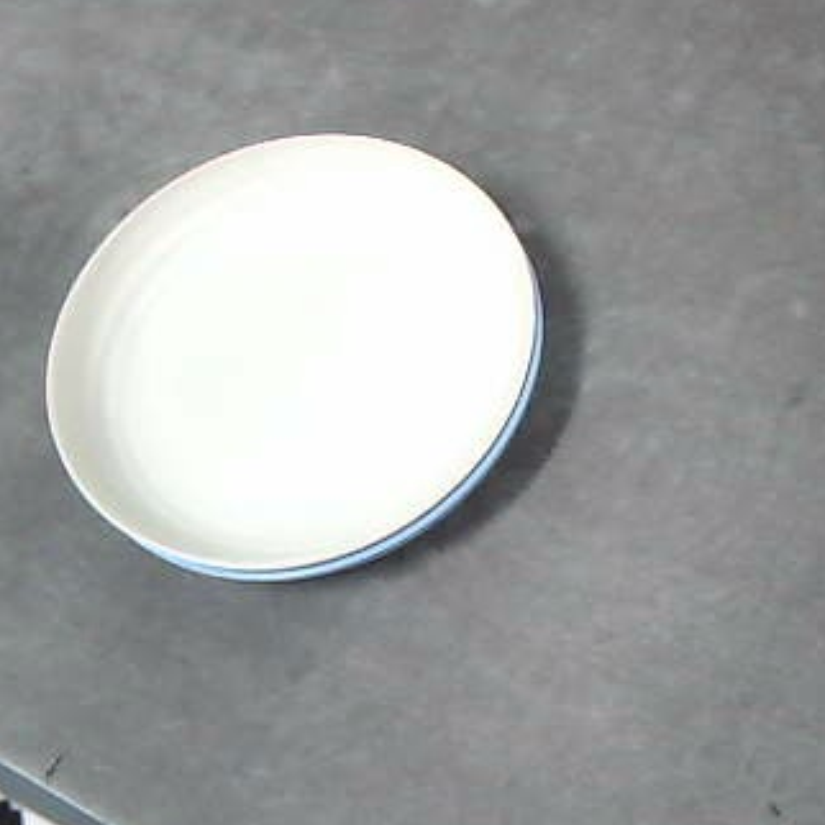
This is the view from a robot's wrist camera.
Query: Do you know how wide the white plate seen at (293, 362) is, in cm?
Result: 20.1
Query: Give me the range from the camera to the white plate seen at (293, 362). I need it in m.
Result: 0.491
